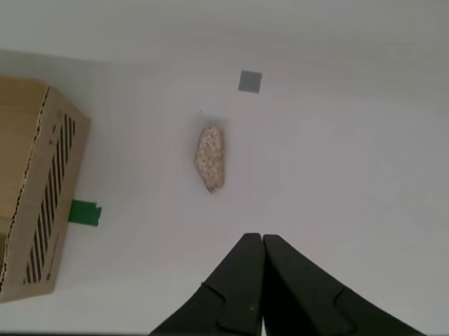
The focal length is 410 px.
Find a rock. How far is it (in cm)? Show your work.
Position in the image: (210, 158)
Opposite edges: (208, 191), (211, 123)
Apparent size = sqrt((211 - 208)^2 + (191 - 123)^2) = 68 px
Real size ≈ 7.4 cm
Distance from the camera = focal length * real size / apparent size = 410 * 7.4 / 68 = 44.6 cm
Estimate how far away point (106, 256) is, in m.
0.453
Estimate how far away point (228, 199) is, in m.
0.461
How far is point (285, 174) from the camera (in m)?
0.467
